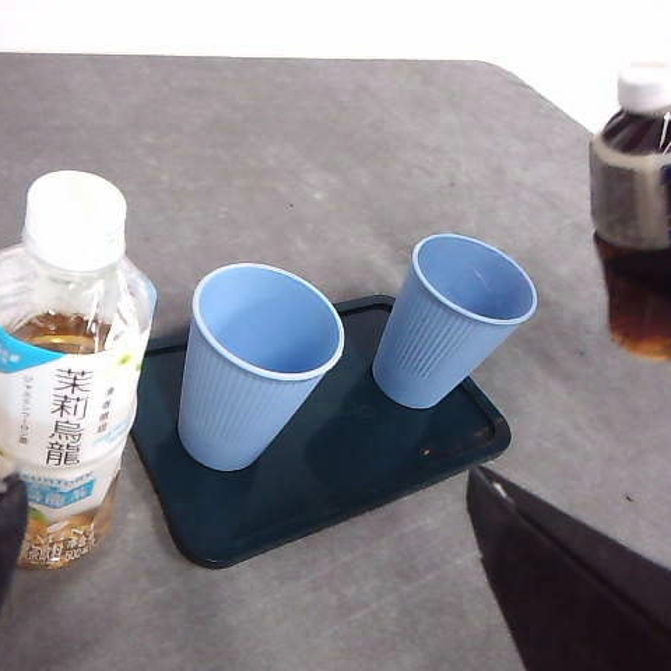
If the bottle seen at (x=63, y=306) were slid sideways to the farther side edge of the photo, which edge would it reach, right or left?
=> Right.
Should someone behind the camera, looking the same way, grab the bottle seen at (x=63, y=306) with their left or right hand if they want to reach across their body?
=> Right.
